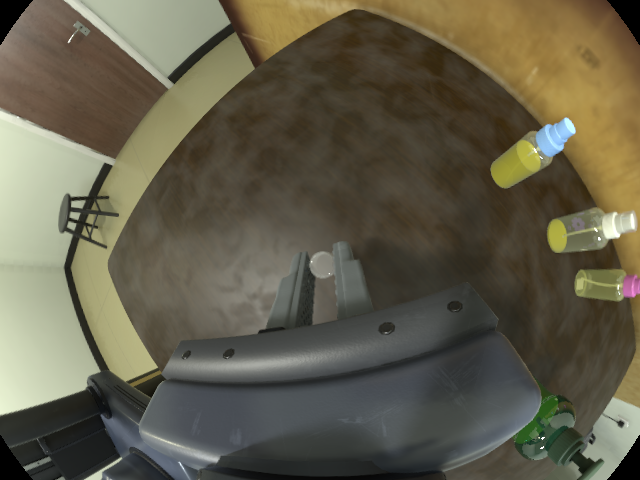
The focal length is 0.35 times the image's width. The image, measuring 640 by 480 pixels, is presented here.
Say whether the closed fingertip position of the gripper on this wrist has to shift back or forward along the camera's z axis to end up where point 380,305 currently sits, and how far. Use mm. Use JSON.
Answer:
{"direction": "forward", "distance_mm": 30}

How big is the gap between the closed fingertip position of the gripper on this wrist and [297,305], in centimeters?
5.9

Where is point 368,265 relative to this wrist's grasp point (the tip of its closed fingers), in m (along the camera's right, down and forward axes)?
(0.039, 0.009, 0.036)

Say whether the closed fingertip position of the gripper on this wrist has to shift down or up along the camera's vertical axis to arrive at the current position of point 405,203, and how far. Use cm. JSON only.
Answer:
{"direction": "up", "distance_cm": 4.6}

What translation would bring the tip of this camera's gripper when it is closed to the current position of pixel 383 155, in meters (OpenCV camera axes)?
(0.057, -0.094, 0.043)

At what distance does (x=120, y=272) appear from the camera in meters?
0.25

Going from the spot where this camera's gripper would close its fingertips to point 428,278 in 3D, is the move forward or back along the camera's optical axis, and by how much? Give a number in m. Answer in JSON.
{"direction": "forward", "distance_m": 0.025}

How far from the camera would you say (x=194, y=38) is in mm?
1084

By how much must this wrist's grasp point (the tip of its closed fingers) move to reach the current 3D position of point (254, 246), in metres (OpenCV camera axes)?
(-0.066, -0.007, 0.055)

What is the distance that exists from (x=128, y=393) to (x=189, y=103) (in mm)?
1696

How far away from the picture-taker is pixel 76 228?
1.30 meters

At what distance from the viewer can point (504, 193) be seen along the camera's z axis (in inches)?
6.81

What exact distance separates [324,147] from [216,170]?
4.85 inches

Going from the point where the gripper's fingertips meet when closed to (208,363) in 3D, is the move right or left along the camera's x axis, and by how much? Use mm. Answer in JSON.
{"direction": "left", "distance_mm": 40}

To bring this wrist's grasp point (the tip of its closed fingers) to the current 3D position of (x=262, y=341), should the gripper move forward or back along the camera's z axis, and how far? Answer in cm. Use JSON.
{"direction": "back", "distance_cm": 9.0}

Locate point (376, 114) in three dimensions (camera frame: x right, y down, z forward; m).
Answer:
(0.058, -0.129, 0.203)

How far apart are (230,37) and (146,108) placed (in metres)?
0.93

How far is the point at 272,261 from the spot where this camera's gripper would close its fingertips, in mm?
69

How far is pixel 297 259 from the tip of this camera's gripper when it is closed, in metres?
0.02

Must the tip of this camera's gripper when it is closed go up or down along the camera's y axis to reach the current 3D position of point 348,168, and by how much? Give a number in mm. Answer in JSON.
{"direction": "up", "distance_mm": 80}
